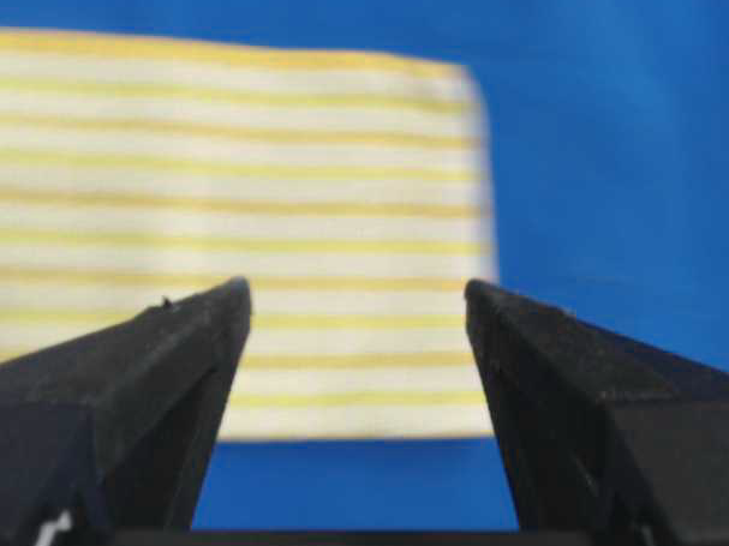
**between point column 617, row 114 and point column 55, row 250 which is further from camera**
point column 617, row 114

**Given 20 cm, is point column 393, row 261 nearer the camera than that?**
no

**distance from camera to point column 619, row 177? Round it.**
about 29 cm

